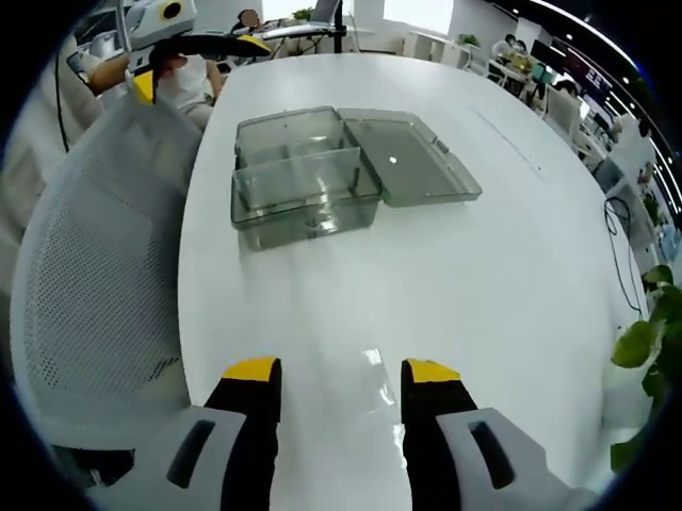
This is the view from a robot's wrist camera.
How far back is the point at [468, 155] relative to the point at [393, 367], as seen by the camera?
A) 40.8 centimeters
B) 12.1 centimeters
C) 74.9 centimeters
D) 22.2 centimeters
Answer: B
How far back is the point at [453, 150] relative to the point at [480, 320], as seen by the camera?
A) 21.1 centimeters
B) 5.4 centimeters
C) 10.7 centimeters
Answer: C
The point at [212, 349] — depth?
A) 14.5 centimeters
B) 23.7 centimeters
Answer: A
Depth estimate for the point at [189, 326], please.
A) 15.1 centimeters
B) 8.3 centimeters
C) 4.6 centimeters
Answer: A
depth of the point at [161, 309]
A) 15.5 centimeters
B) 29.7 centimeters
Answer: A
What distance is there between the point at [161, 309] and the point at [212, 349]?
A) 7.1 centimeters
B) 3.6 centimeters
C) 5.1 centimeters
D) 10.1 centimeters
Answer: A
